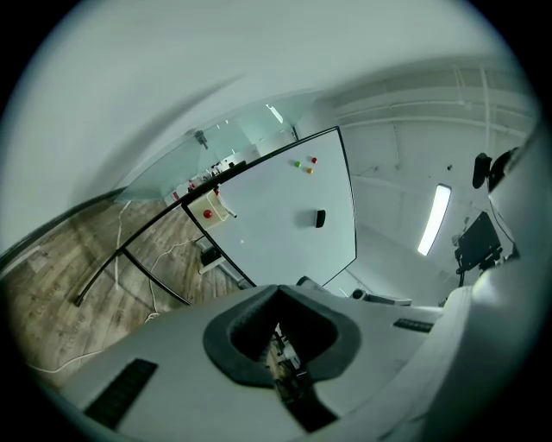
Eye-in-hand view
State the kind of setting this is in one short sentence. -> It is an indoor room with white walls and a wood-look floor.
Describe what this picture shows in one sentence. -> A tilted fisheye view over a gripper shows a black-framed whiteboard with a dark object and a few small colored items on it, in a white room with a wood-look floor.
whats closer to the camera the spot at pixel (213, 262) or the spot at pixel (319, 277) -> The spot at pixel (319, 277)
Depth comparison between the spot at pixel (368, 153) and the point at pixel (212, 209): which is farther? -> The spot at pixel (368, 153)
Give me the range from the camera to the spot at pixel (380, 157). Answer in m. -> 1.95 meters
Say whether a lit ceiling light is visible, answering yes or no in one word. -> Yes
